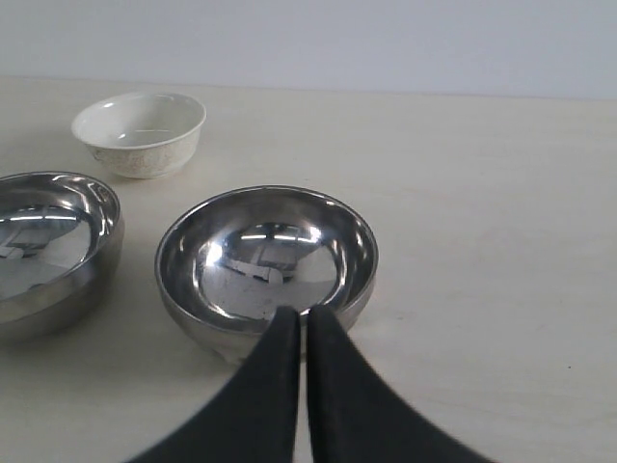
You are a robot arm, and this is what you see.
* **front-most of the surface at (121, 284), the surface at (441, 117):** The surface at (121, 284)
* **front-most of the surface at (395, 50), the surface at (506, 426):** The surface at (506, 426)
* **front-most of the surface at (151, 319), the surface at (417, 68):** The surface at (151, 319)
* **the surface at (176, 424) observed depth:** 27.4 centimeters
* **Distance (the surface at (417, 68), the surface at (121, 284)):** 46.0 centimeters
